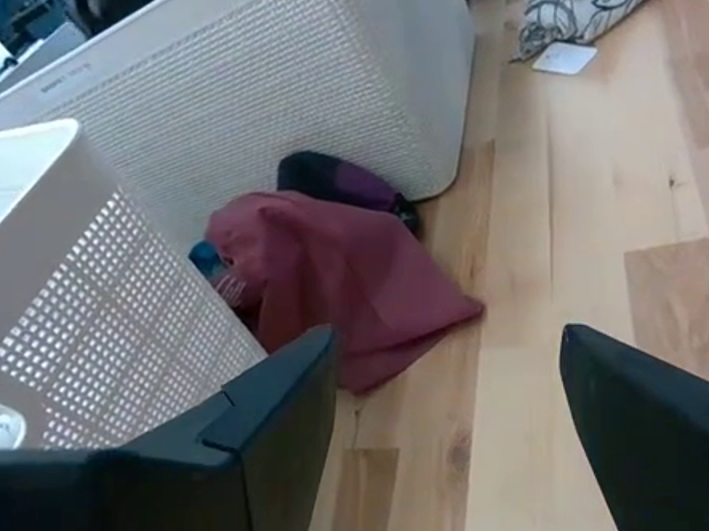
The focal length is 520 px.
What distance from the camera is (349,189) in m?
0.388

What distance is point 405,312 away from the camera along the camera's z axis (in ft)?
1.064

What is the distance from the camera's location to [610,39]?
1.390 ft

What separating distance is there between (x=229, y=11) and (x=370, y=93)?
0.096 meters

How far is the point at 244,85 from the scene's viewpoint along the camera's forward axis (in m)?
0.349

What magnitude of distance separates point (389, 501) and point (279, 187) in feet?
0.779

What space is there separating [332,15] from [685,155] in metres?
0.235

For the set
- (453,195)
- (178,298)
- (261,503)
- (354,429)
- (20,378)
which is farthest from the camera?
(453,195)

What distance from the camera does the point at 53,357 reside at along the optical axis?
0.201m

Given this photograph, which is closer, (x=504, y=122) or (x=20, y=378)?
(x=20, y=378)

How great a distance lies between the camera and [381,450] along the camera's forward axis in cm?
29.9

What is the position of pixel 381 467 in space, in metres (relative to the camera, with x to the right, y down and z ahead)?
(0.016, 0.114, 0.292)

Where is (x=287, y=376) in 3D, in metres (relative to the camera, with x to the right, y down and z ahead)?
(-0.010, 0.017, 0.082)

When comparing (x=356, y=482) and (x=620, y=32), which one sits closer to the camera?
(x=356, y=482)

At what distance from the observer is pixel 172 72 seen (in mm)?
350

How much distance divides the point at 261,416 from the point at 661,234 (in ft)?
0.956

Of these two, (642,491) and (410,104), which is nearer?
(642,491)

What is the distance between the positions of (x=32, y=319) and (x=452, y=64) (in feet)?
1.233

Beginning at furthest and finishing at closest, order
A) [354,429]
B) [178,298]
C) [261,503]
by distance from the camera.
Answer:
[354,429], [178,298], [261,503]

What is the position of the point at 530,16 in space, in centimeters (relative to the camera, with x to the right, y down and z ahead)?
(16.1, -22.8, 45.9)

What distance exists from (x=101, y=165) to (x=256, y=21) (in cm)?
14.4

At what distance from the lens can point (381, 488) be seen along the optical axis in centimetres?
28.4

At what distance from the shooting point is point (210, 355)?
270 millimetres
